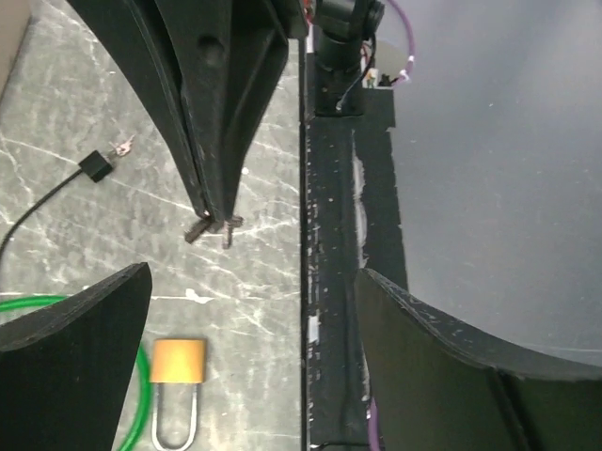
For this image, is point x=475, y=161 less than 300 mm away from the camera? Yes or no?
=> no
Estimate the depth separation of point x=512, y=60 relative to point x=566, y=383. Use millimetres. Roughly is fine.
=> 593 mm
Report the depth difference of point x=382, y=41 with respect to point x=420, y=256. Use millimetres. Roughly is fine.
=> 127 mm
Point x=174, y=117 — depth (millimetres)? Roughly is fine.
=> 135 mm
Need depth of point x=291, y=215 from the camera. Use millimetres. Roughly is fine.
=> 517 mm
